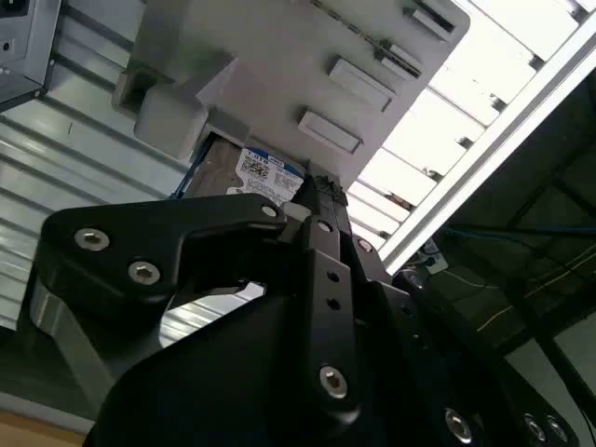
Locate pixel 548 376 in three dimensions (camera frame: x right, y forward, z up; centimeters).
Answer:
(96.6, 140.1, -59.5)

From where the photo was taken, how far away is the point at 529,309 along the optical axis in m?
1.376

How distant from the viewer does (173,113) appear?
0.582ft

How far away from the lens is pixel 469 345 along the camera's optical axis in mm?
100

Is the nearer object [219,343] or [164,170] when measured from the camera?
[219,343]

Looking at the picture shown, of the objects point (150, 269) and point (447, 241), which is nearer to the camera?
point (150, 269)

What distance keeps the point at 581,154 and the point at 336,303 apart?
142.0cm

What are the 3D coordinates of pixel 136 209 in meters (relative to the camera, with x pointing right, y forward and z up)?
(-0.036, 0.084, 0.003)

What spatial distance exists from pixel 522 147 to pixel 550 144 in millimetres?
84

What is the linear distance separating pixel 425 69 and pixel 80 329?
11.82 inches

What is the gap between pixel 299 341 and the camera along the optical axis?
71 mm

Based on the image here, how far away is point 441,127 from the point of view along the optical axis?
0.325 metres

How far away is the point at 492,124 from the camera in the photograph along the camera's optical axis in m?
0.323

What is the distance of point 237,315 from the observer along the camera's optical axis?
7.9 cm

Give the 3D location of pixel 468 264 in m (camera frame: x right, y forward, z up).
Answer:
(0.655, 1.397, -0.160)

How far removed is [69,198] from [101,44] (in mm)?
159

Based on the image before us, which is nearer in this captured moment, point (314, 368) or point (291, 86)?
point (314, 368)

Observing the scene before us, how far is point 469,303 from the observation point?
152.8cm

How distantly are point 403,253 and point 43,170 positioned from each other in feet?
1.218

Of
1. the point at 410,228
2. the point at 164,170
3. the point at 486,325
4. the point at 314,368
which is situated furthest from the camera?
the point at 486,325

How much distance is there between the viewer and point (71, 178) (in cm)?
35.6

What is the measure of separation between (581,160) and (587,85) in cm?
24.3

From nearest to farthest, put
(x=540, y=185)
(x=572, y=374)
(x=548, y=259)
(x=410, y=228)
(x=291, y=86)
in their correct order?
(x=291, y=86), (x=410, y=228), (x=572, y=374), (x=540, y=185), (x=548, y=259)
